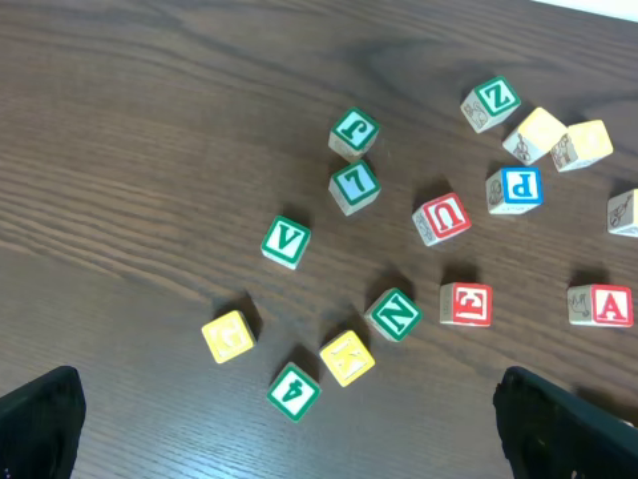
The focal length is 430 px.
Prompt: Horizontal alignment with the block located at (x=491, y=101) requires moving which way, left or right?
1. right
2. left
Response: 1.

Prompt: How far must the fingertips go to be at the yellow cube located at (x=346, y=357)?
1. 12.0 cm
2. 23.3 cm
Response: 2.

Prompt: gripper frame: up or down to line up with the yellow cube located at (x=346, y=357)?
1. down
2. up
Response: 1.

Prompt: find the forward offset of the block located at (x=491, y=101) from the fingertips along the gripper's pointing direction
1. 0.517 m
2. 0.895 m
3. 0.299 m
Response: 3.

